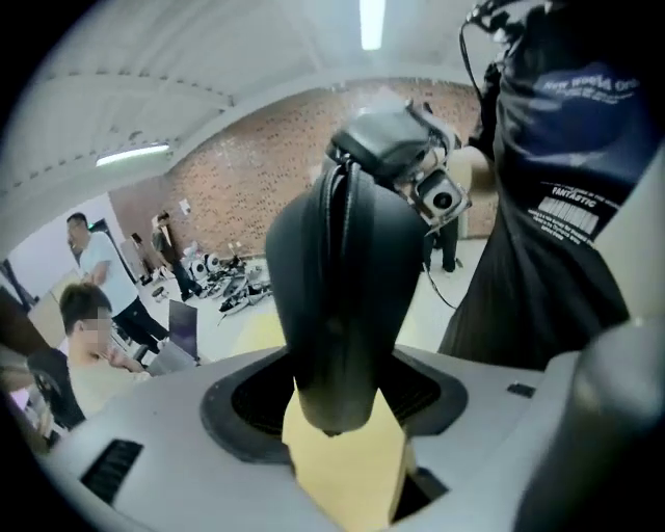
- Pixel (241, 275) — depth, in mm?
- 2260 mm
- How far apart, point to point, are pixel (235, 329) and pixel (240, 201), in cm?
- 222.2 cm
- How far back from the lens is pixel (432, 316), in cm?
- 127.9 cm
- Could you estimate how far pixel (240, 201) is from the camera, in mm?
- 2452 mm
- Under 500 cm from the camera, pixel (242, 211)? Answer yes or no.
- yes
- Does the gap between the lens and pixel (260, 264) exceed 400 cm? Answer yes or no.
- no
